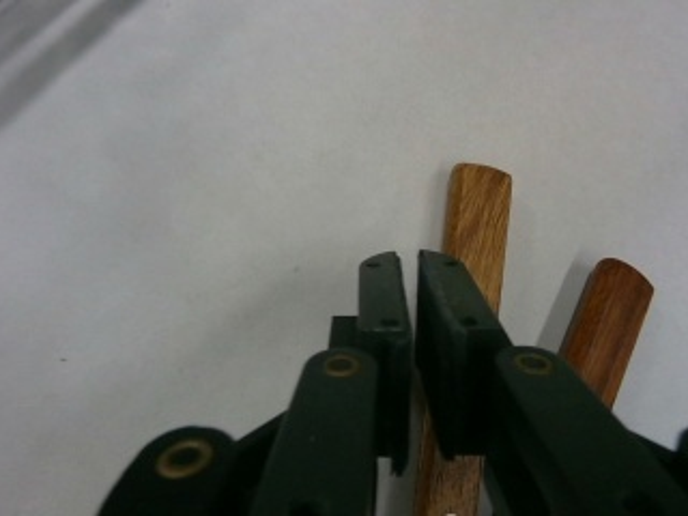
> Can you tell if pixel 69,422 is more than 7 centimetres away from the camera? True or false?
true
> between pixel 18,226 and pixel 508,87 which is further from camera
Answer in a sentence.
Checking pixel 18,226 against pixel 508,87, the farther from the camera turns out to be pixel 508,87.
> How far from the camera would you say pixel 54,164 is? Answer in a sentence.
Pixel 54,164 is at a depth of 11.4 centimetres.
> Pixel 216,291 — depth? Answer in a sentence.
The depth at pixel 216,291 is 11.3 centimetres.
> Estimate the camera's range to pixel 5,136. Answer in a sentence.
Pixel 5,136 appears at a camera distance of 11.4 centimetres.
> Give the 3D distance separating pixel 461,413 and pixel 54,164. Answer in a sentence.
The real-world distance between pixel 461,413 and pixel 54,164 is approximately 10.9 centimetres.
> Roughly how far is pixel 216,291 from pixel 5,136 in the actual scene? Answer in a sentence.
The 3D distance between pixel 216,291 and pixel 5,136 comes to 6.2 centimetres.
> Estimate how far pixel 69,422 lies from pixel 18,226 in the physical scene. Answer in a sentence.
A string stretched from pixel 18,226 to pixel 69,422 would measure 4.6 centimetres.
